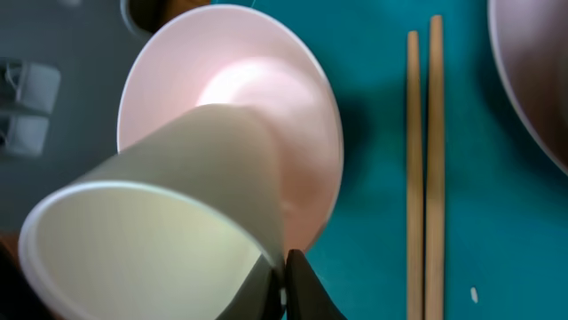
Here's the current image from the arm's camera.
> Seen from the camera, which is farther off, the point at (x=113, y=270) or the point at (x=430, y=159)?
point at (x=430, y=159)
> Please compute the straight-line distance between the point at (x=147, y=156) and the point at (x=430, y=159). I need it in meters. Leave out the unit.
0.119
> Check: the point at (x=156, y=240) nearer than 0.09 meters to camera?
No.
> Depth estimate for the point at (x=420, y=44), please. I need it in meters. Leave out the unit.
0.133
> Report the depth value at the point at (x=356, y=249). I need it in meters. Leave out the unit.
0.156
> How far away does the point at (x=500, y=269) sit from the point where this was shot? I need it in meters. Leave out the unit.
0.129
> What is the depth value of the point at (x=147, y=156)? I need it in meters. Leave out the unit.
0.088
> What is the Euclidean distance between the point at (x=113, y=270) and the point at (x=156, y=240)? I need it in meters. Leave out the unit.
0.019
